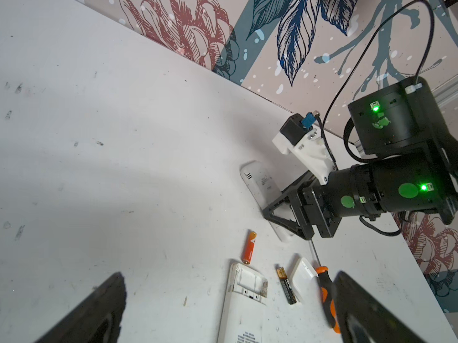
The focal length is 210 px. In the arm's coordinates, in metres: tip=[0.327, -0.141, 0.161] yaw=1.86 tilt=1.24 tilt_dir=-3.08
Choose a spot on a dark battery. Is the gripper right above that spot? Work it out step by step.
Dark battery: pixel (286, 284)
Spot straight below the gripper: (135, 318)
Gap right in the picture ≈ 0.193 m
Gap up in the picture ≈ 0.045 m
Picture right, in the arm's axes = (cos(yaw), sin(yaw)) = (cos(1.86), sin(1.86)) = (-0.285, 0.958)
Picture up, in the arm's axes = (-sin(yaw), cos(yaw)) = (-0.958, -0.285)
Move = gap right · picture right + gap up · picture up = 0.193 · (-0.285, 0.958) + 0.045 · (-0.958, -0.285) = (-0.098, 0.172) m
Goal = tip + move = (0.327, -0.141) + (-0.098, 0.172) = (0.229, 0.031) m
Length of the move = √((-0.098)² + 0.172²) = 0.198 m
Lined up (within 0.02 m)? 0.198 ≥ 0.02, so no
